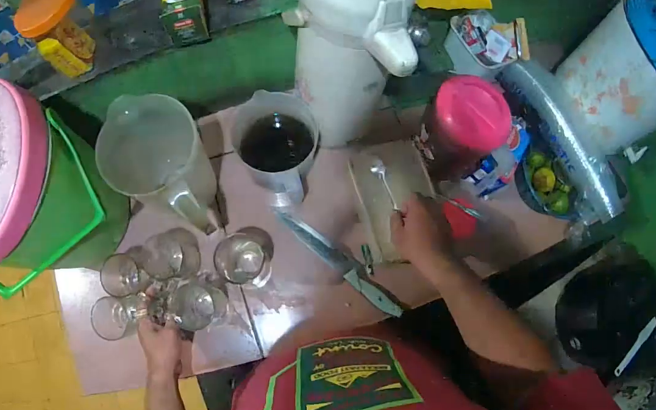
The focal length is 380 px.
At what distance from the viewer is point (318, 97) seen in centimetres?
57.8

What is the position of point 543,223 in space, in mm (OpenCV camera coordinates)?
(481, 39, 739)

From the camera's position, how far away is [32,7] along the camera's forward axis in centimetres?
33.6

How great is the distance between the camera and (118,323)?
1.908ft

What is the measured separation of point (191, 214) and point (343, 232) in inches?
12.86

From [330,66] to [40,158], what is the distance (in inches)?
15.79

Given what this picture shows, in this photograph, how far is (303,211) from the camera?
0.717 metres

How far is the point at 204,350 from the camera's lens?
0.623 meters

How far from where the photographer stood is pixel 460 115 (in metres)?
0.533

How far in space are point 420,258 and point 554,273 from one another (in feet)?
3.885

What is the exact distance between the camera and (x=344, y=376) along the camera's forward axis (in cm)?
33.7

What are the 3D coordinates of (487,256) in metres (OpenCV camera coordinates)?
(0.359, 0.113, 0.785)

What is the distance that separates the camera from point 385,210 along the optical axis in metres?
0.616

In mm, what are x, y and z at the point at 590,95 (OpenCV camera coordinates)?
(542, -221, 608)

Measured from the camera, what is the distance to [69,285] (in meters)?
0.618
